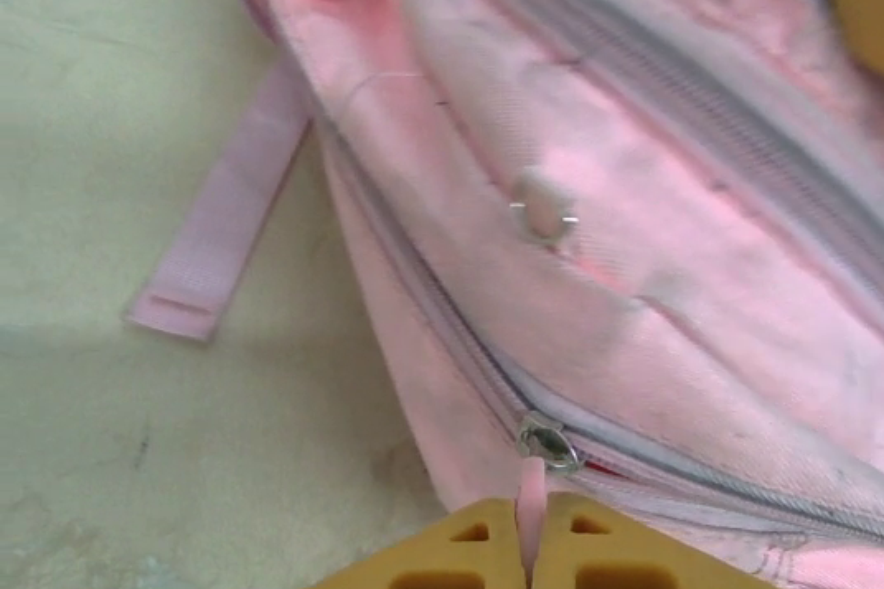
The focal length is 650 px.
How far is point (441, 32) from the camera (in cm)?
13.3
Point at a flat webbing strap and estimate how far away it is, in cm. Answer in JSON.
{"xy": [221, 233], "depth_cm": 23.5}
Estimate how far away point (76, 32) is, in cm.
25.0
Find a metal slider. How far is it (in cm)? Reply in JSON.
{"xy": [550, 442], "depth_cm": 11.3}
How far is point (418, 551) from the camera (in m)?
0.076
